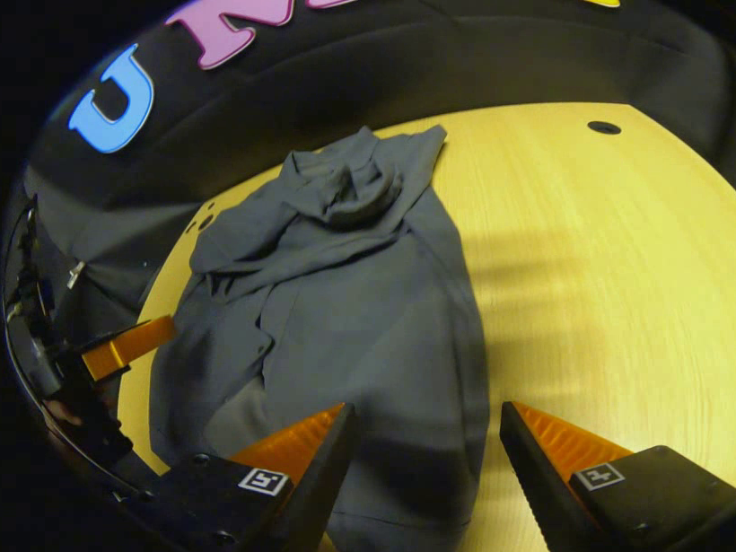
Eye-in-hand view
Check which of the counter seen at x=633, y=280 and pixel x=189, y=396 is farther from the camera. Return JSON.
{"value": "pixel x=189, y=396"}
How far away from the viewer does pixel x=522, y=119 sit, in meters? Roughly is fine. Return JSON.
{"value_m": 0.35}
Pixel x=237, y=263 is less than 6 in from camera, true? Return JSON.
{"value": false}
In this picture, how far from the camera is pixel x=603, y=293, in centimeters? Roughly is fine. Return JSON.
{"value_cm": 16}
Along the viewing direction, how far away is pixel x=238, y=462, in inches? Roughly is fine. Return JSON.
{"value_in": 3}
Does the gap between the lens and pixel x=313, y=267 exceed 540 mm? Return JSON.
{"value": false}
